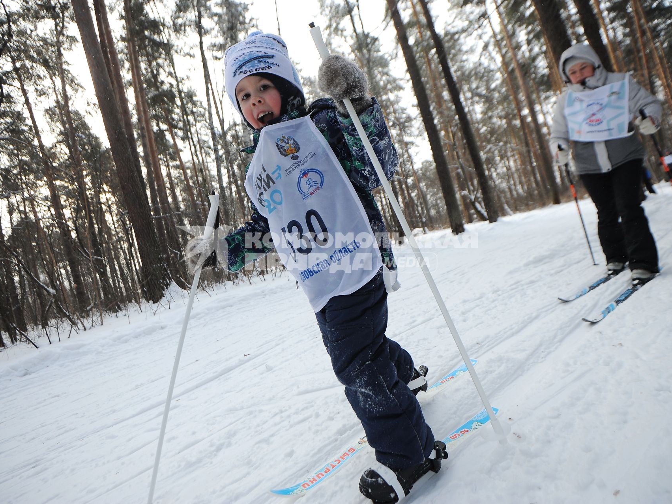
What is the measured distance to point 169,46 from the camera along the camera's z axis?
13495 millimetres

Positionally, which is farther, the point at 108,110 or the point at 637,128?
the point at 108,110

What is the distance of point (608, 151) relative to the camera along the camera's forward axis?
3.11 meters

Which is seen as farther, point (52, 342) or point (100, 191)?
point (100, 191)

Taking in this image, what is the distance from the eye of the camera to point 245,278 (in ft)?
27.7

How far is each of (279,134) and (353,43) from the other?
51.9ft

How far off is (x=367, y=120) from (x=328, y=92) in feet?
0.59

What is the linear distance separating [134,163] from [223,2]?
858 centimetres

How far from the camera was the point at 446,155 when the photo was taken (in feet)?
77.6

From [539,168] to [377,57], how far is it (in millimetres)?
11441

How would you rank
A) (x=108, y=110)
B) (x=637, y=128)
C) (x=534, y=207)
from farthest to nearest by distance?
(x=534, y=207) → (x=108, y=110) → (x=637, y=128)

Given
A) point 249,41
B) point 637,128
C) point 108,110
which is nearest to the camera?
point 249,41

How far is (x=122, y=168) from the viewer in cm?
794

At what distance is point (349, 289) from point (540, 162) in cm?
2224

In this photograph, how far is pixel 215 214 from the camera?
5.68 feet

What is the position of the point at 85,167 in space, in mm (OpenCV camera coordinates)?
(-7949, -2661, 11084)

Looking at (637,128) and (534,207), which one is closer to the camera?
(637,128)

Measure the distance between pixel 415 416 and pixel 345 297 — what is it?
512 mm

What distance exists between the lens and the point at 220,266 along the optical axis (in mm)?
1818

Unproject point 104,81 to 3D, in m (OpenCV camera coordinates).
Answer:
(-5.17, -3.79, 7.82)

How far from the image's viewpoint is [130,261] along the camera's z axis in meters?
13.3

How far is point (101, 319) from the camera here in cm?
661

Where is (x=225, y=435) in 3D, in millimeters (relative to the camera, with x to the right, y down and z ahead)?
(-633, 1045, 2024)
